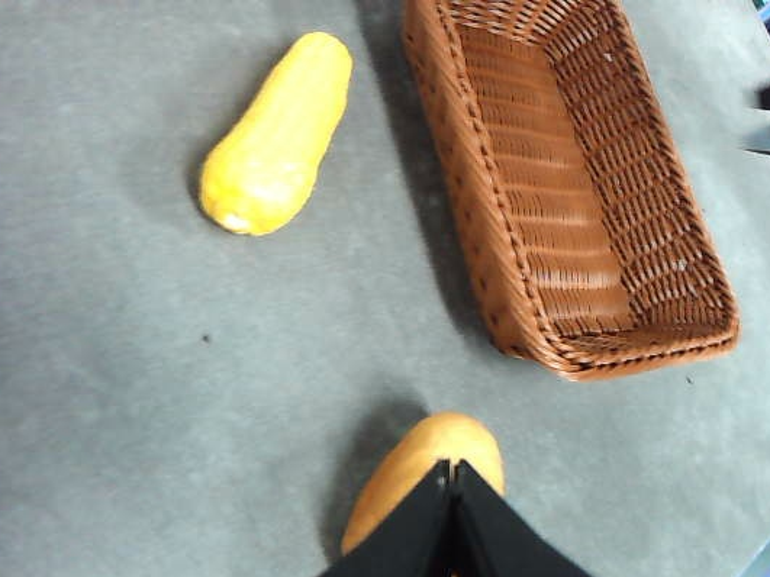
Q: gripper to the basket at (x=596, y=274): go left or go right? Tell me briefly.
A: I'm going with right.
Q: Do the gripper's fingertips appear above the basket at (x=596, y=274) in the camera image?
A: No.
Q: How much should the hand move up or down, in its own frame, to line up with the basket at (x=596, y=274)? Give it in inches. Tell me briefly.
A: Go 1.4 in down.
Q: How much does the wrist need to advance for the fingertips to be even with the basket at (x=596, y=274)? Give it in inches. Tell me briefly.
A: Estimated 12.5 in.
